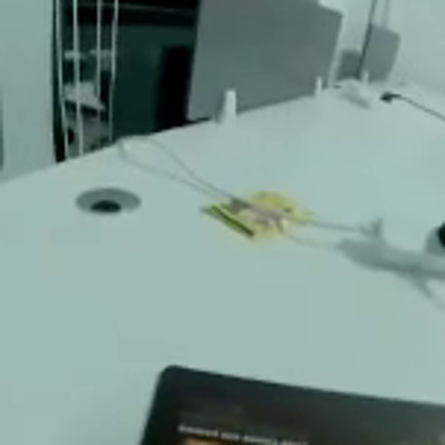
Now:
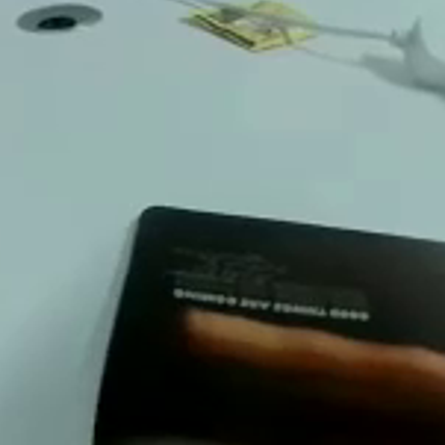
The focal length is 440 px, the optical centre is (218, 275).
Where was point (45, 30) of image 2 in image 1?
[97, 213]
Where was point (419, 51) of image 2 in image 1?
[381, 241]
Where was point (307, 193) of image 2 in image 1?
[278, 359]
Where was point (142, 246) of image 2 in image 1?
[162, 392]
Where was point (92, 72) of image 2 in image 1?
[131, 253]
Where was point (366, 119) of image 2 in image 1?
[333, 298]
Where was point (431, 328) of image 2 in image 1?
out of view
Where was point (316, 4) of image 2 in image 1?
[310, 190]
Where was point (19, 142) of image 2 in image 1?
[78, 308]
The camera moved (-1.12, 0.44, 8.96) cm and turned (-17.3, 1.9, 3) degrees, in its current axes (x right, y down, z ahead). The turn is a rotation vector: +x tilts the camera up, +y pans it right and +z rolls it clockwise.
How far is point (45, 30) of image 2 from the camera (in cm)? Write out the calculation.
In image 1: (97, 213)
Lens distortion: too large to triangulate
Depth by eye ≈ 29.2 cm
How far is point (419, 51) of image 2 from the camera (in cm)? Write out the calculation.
In image 1: (381, 241)
Lens distortion: too large to triangulate
Depth by eye ≈ 28.1 cm
